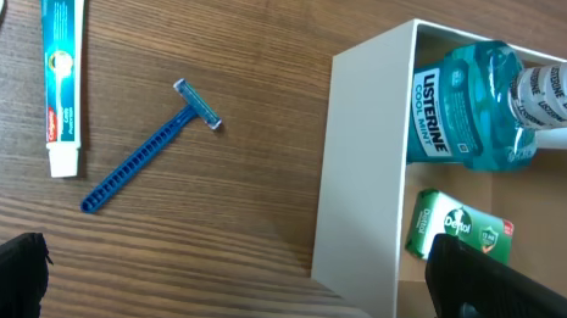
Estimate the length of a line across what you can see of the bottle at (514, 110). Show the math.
Real size ≈ 6.3 cm
Edge pixels: (509, 170), (519, 58)
Apparent size = sqrt((519 - 509)^2 + (170 - 58)^2) = 112 px
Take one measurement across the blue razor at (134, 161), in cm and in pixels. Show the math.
Real size ≈ 11.1 cm
Edge pixels: (82, 210), (201, 100)
Apparent size = sqrt((201 - 82)^2 + (210 - 100)^2) = 162 px
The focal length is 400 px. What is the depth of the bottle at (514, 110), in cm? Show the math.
Distance from the camera = focal length * real size / apparent size = 400 * 6.3 / 112 = 22.5 cm
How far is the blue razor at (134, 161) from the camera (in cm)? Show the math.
Distance from the camera = focal length * real size / apparent size = 400 * 11.1 / 162 = 27.4 cm
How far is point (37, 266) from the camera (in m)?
0.092
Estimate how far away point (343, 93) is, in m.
0.312
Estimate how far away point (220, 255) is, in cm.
29.6
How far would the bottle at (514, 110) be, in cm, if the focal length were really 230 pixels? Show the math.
Distance from the camera = focal length * real size / apparent size = 230 * 6.3 / 112 = 12.9 cm
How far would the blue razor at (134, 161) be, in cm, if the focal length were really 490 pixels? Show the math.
Distance from the camera = focal length * real size / apparent size = 490 * 11.1 / 162 = 33.6 cm
